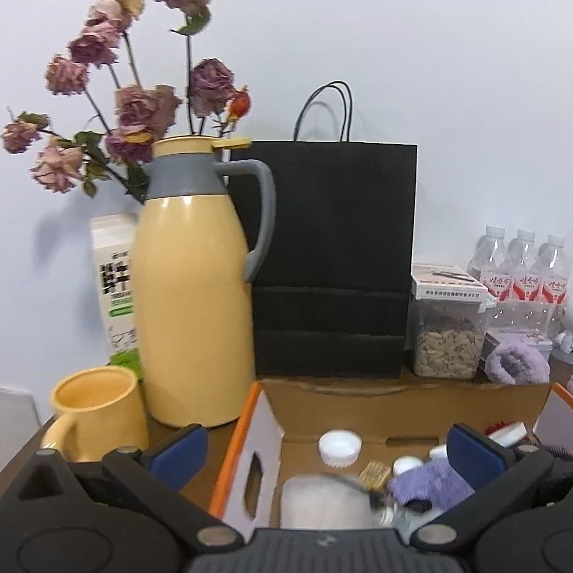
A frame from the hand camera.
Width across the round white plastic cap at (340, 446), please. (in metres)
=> 0.04 metres
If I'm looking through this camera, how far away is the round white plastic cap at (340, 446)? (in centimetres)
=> 35 centimetres
